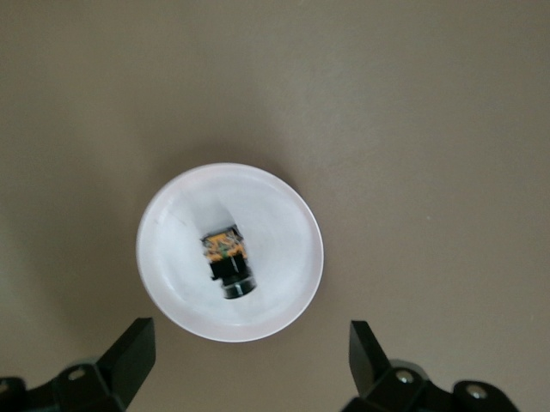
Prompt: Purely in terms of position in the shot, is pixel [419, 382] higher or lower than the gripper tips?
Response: lower

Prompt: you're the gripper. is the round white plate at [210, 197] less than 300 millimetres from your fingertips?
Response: yes

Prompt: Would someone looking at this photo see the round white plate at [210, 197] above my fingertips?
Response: yes

